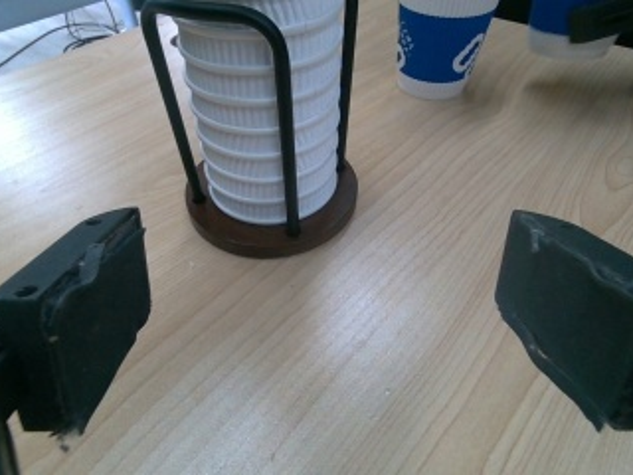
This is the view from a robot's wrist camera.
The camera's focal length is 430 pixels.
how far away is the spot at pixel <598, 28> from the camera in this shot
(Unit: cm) Somewhere near 30 centimeters.
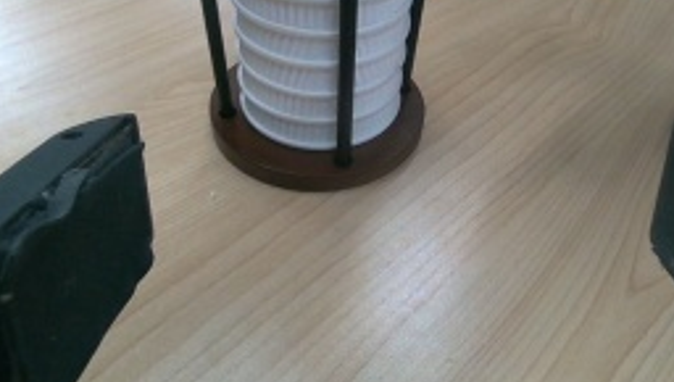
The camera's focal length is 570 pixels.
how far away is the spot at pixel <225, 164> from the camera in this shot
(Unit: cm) Somewhere near 27 centimeters.
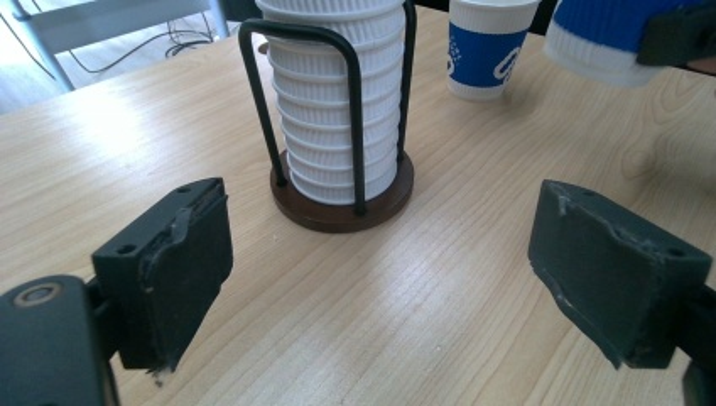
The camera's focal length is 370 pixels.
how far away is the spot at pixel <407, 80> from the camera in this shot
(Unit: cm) Somewhere near 24 centimeters.
